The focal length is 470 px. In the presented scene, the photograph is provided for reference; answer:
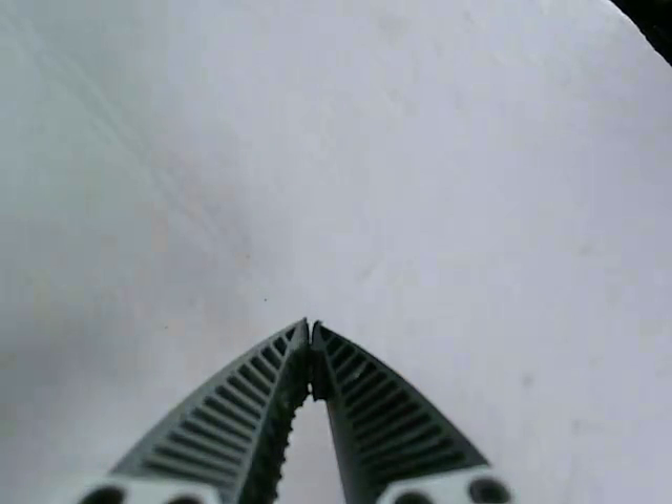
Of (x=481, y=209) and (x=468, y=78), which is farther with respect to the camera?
(x=468, y=78)

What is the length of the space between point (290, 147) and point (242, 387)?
0.128 metres

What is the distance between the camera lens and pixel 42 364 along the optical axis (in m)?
0.154

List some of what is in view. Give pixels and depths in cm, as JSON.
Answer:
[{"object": "counter", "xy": [420, 158], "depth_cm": 22.2}]

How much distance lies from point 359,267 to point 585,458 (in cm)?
12.4

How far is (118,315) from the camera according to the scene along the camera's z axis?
0.165m

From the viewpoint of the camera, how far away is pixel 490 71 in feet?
0.828

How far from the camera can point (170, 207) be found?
182 mm

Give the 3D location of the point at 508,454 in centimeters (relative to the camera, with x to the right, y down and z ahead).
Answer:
(6.9, 8.0, 19.0)

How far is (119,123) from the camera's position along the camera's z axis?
186 mm

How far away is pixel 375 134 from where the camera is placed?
0.219 m

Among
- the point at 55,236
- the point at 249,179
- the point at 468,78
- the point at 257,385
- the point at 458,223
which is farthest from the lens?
the point at 468,78

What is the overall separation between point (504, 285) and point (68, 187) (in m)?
0.182

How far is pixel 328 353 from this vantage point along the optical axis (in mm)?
115

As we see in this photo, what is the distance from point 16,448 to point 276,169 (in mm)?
132

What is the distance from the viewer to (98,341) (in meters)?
0.161

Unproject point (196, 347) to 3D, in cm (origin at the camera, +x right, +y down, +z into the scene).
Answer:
(-4.9, 3.3, 16.9)

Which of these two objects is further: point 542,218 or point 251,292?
point 542,218
